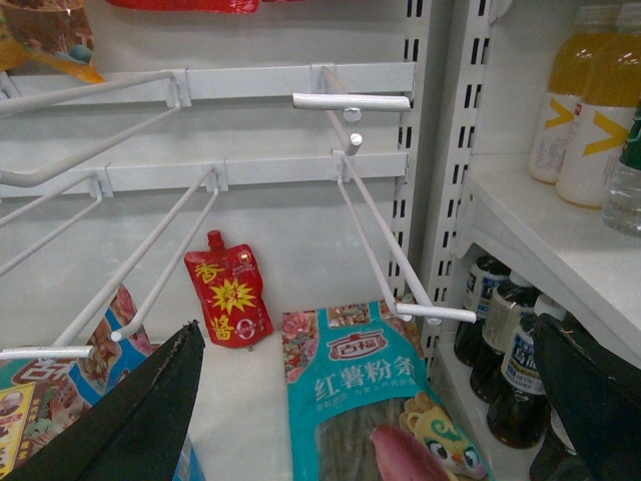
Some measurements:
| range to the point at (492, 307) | 51.3 cm |
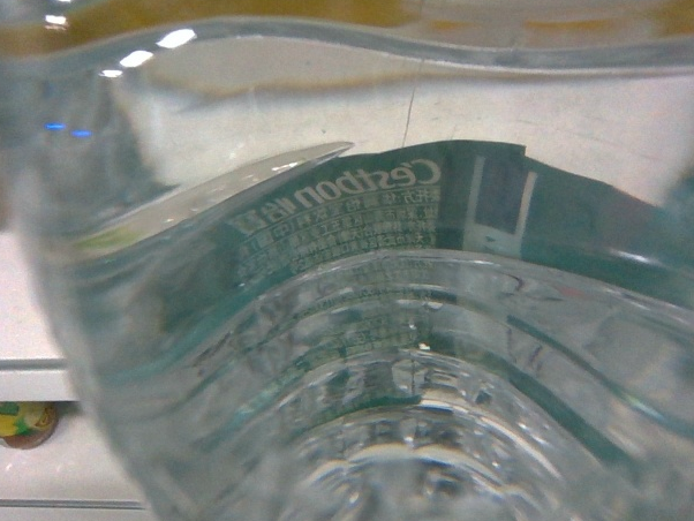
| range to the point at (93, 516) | 51.4 cm |
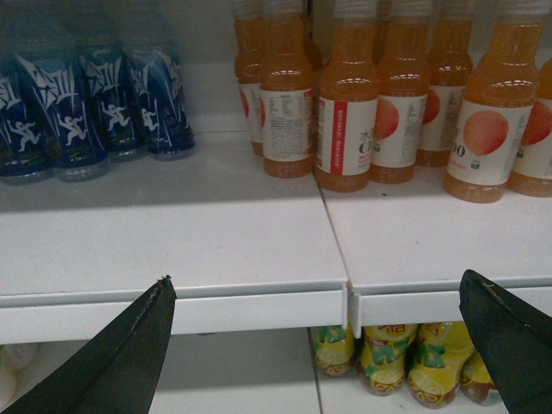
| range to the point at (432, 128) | 42.5 cm |
